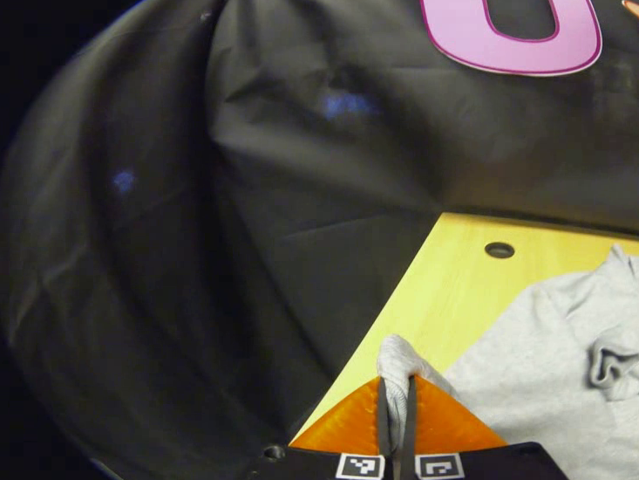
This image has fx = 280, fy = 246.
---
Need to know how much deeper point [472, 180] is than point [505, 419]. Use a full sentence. The range offset of point [472, 180] beyond point [505, 419] is 28.1 centimeters.
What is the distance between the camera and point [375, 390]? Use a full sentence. Measured from the camera, point [375, 390] is 11.0 centimeters away.
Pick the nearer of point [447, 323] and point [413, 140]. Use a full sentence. The nearer to the camera, of point [447, 323] and point [413, 140], is point [447, 323].
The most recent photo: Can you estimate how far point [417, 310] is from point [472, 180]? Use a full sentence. The direct distance between point [472, 180] and point [417, 310] works out to 28.6 centimeters.
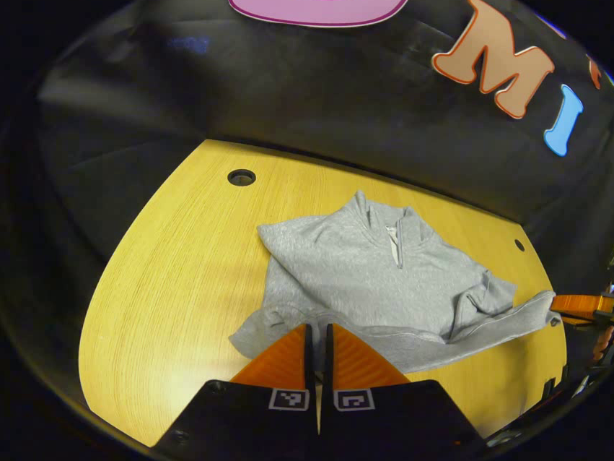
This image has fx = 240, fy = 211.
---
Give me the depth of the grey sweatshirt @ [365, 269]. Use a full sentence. Looking through the camera, the grey sweatshirt @ [365, 269] is about 31.6 centimeters away.
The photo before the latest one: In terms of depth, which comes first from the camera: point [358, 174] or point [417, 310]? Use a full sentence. Between point [358, 174] and point [417, 310], the one closer to the camera is point [417, 310].
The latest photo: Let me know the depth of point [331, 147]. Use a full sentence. The camera is separated from point [331, 147] by 41.3 centimeters.
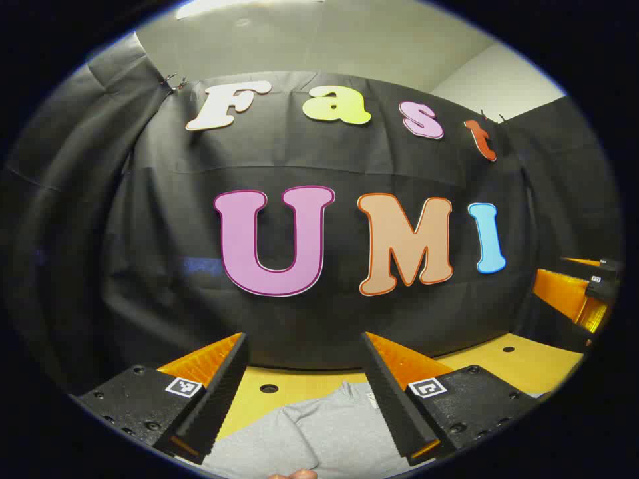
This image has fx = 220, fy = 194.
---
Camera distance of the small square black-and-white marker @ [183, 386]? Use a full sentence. The distance between the lens and the small square black-and-white marker @ [183, 386] is 5.2 centimeters.
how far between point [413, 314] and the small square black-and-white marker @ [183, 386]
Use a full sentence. In the real scene, point [413, 314] and the small square black-and-white marker @ [183, 386] are separated by 61.7 centimeters, point to point.
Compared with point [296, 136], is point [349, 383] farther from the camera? no
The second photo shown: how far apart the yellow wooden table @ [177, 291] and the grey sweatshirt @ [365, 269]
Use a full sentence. The straight-line distance between the yellow wooden table @ [177, 291] and the grey sweatshirt @ [365, 269] is 25.8 centimeters.
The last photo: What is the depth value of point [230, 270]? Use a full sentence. Measured from the camera, point [230, 270] is 51.9 centimeters away.
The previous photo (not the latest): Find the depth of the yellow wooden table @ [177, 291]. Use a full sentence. Measured from the camera, the yellow wooden table @ [177, 291] is 25.3 centimeters away.
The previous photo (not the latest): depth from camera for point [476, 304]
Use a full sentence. The camera is separated from point [476, 304] by 27.5 centimeters.
